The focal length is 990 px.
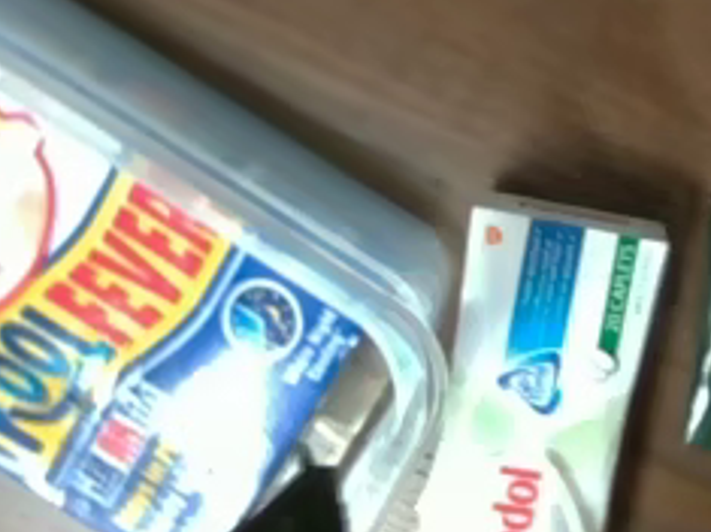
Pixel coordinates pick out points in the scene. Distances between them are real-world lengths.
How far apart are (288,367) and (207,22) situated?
0.099 m

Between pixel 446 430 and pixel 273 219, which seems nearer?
pixel 446 430

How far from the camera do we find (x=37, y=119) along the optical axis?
27.4 cm

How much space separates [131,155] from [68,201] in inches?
0.81

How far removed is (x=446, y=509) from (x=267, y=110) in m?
0.121

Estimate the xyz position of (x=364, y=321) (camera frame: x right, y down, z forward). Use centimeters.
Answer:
(0.4, 1.5, 27.2)

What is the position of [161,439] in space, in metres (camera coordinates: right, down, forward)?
(-0.050, 0.046, 0.286)

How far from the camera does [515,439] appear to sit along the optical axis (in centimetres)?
26.0

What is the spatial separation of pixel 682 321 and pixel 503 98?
81mm

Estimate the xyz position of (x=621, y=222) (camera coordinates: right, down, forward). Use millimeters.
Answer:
(70, -11, 253)

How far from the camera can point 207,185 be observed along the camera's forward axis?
27.8 centimetres

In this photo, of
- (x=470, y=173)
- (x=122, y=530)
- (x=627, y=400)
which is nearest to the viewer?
(x=627, y=400)

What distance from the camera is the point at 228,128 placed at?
292mm

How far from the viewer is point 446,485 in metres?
0.268

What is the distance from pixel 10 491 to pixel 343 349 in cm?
12.9

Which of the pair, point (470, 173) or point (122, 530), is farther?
point (122, 530)

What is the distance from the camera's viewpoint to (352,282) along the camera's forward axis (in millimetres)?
278

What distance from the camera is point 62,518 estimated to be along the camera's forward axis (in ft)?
1.099

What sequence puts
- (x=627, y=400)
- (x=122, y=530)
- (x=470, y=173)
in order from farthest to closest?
(x=122, y=530)
(x=470, y=173)
(x=627, y=400)

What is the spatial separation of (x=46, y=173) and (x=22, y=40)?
5.0cm

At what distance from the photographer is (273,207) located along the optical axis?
0.289 m

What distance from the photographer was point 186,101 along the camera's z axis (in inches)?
11.54
